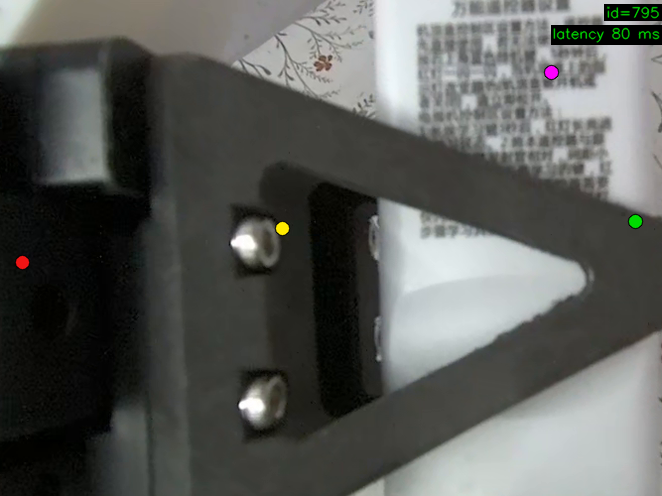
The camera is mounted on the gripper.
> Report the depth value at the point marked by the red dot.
8.9 cm
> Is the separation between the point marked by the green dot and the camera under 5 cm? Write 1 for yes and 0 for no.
0
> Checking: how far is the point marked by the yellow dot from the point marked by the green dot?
5.1 cm
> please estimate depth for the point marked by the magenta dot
9.9 cm
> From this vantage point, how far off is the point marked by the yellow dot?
9.7 cm
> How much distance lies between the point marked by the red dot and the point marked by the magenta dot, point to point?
7.2 cm
